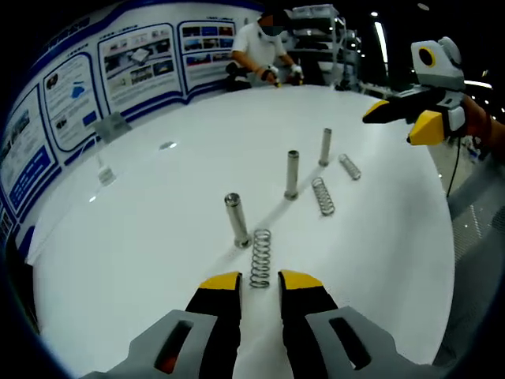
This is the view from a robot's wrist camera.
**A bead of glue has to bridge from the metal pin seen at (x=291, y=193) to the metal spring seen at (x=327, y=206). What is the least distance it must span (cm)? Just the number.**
2.2

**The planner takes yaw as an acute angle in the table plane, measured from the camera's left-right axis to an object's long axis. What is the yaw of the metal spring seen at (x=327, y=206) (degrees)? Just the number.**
88

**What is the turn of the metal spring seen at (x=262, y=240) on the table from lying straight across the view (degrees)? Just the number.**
86

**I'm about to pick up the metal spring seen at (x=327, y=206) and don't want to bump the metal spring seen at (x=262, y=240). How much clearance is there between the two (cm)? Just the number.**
6.2

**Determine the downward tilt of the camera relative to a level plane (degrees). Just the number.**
40

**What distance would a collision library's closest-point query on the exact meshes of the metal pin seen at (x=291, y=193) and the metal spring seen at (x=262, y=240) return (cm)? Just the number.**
4.9

